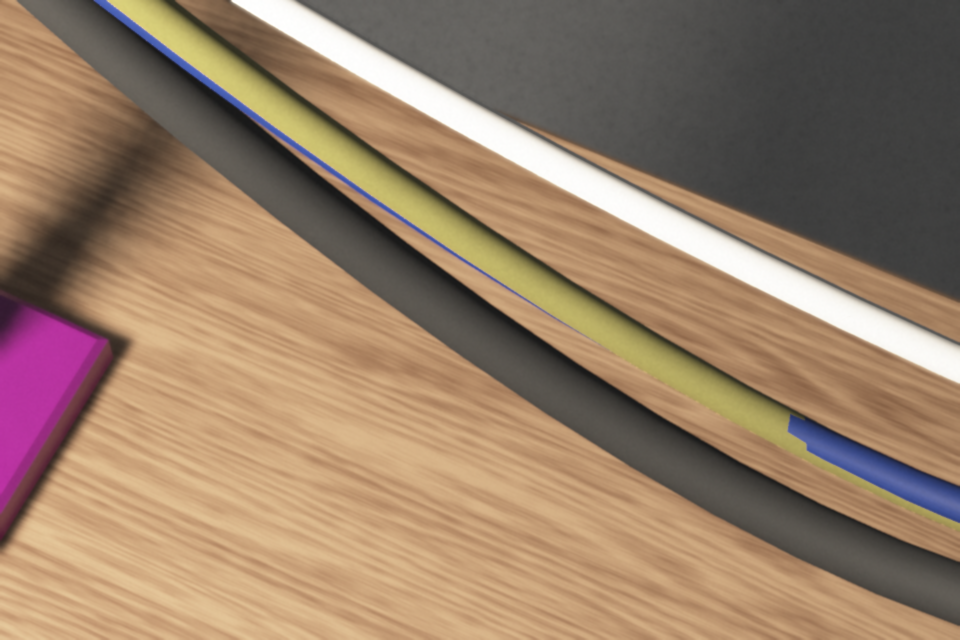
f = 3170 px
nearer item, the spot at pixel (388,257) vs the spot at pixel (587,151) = the spot at pixel (388,257)
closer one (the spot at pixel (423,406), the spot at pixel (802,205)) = the spot at pixel (423,406)
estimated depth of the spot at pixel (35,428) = 32.1 inches
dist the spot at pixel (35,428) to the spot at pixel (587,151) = 6.7 inches
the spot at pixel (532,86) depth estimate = 72.9 inches
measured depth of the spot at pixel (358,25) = 73.7 inches
